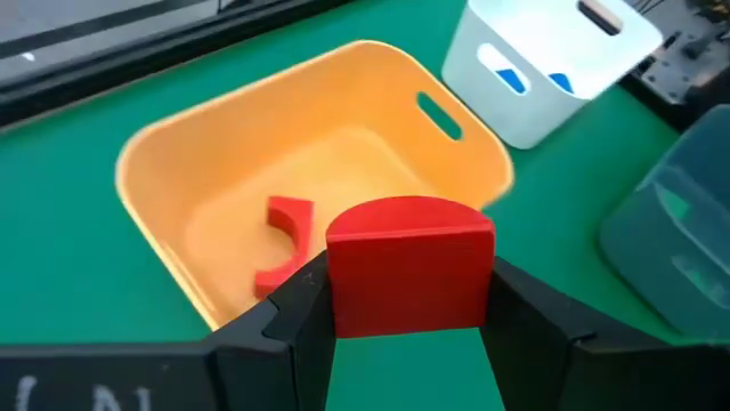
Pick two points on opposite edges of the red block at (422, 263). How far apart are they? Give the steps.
Real size ~ 3.9 cm
Edges: (327, 270), (494, 259)
Apparent size = sqrt((494 - 327)**2 + (270 - 259)**2) = 167 px
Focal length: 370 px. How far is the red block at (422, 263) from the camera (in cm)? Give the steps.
Depth = focal length * real size / apparent size = 370 * 3.9 / 167 = 8.6 cm
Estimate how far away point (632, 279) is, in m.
0.30
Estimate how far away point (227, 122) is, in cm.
22.0
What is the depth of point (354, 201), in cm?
28.6
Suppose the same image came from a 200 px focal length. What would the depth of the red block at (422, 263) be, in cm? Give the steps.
Depth = focal length * real size / apparent size = 200 * 3.9 / 167 = 4.7 cm
